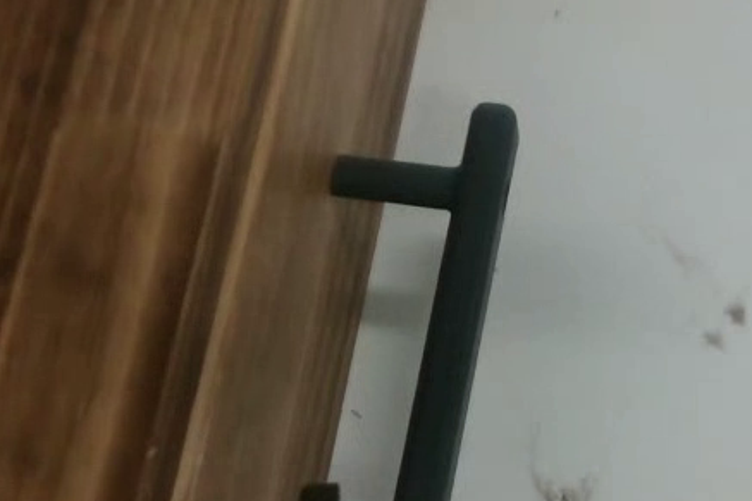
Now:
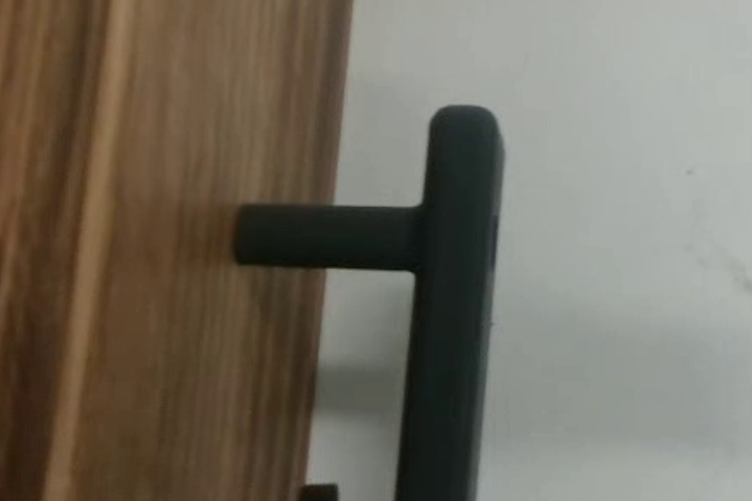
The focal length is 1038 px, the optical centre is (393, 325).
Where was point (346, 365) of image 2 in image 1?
[388, 289]
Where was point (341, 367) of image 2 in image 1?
[384, 291]
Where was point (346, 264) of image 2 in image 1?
[403, 201]
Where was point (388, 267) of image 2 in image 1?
[432, 206]
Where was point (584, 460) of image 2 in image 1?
[552, 370]
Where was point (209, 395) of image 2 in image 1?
[305, 277]
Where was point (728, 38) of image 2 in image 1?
[685, 85]
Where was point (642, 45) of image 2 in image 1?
[625, 84]
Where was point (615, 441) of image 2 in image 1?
[575, 358]
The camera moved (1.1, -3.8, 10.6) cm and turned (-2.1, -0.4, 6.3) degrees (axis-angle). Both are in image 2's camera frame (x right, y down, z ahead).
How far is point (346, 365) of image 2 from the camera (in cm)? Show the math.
Same point in image 1: (388, 289)
Lens distortion: small
Corrected for the turn = (388, 289) rotated by (2.1, 0.4, -6.3) degrees = (389, 251)
Parallax in y = 251 - 365 = -114 px
Pixels from centre = 251 - 325 = -74 px
Depth = (focal length * move down - pixels from centre * move ahead) / parallax = (1038 * (-3.8) - (-74) * 10.6) / (-114) = (-3944.4 - (-784.4)) / (-114) = -3160 / (-114) = 27.7 cm
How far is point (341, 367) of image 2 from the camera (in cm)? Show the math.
Same point in image 1: (384, 291)
Lens distortion: small
Corrected for the turn = (384, 291) rotated by (2.1, 0.4, -6.3) degrees = (385, 254)
Parallax in y = 254 - 367 = -113 px
Pixels from centre = 254 - 325 = -71 px
Depth = (focal length * move down - pixels from centre * move ahead) / parallax = (1038 * (-3.8) - (-71) * 10.6) / (-113) = (-3944.4 - (-752.6)) / (-113) = -3191.8 / (-113) = 28.2 cm
